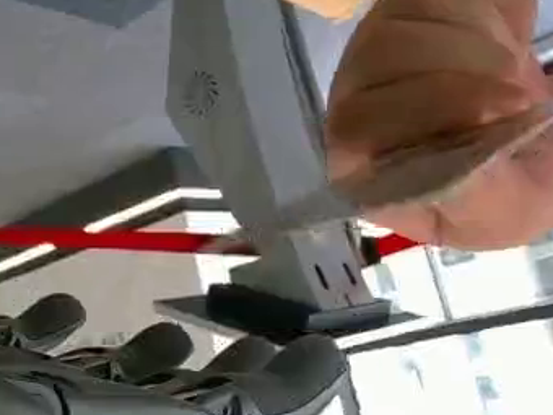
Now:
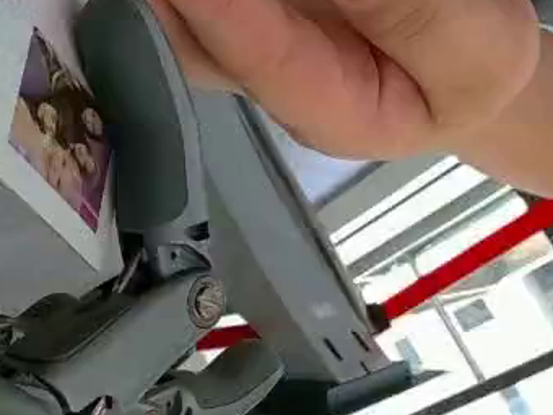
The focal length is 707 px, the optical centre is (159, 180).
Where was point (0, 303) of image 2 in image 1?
[5, 157]
